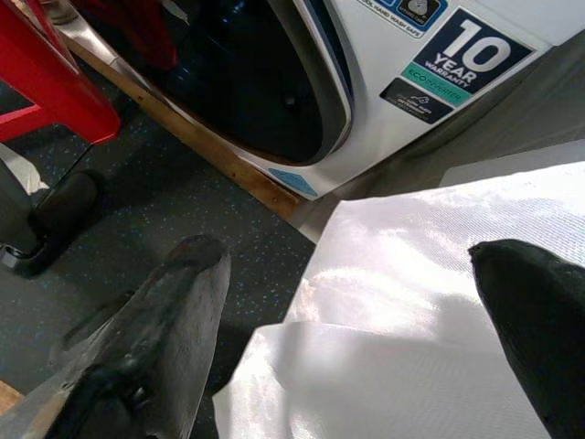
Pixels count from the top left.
What distance separates the red stool leg at [47, 65] from the camera? Answer in centimetres. A rough figure will do. Leave out the unit.
=> 46
In this picture, how far from the camera is the dark speckled floor at [182, 197]? Answer in centimetres. A rough figure will do. Leave out the unit.
=> 67
Find the distance between point [141, 293] and the camera. Answer in centimetres. A rough figure will do. Leave out the unit.
=> 7
Find the depth of point [127, 113]. Answer in centimetres. A rough figure will do. Leave out the unit.
=> 68
Depth comparison between point [342, 120] and point [56, 285]: which is farther?
=> point [56, 285]
How far away does point [191, 390] sit from the point where this was shot? Answer in centimetres. A rough figure will do. Leave out the unit.
=> 7
Where along the depth axis is point [194, 382], counting from the camera? Answer in centimetres. A rough figure will do. Leave out the unit.
=> 7
